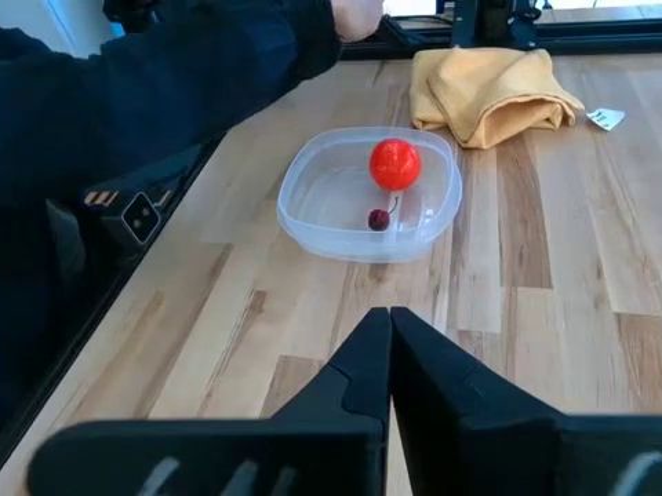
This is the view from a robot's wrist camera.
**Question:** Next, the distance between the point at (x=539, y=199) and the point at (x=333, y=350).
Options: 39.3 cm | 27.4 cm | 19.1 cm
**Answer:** 27.4 cm

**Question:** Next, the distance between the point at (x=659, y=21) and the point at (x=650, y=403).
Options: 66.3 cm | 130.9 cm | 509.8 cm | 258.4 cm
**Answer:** 66.3 cm

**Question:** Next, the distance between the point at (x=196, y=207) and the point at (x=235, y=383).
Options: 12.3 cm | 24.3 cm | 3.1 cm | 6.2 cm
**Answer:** 24.3 cm

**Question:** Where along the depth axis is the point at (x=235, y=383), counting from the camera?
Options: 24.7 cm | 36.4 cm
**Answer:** 36.4 cm

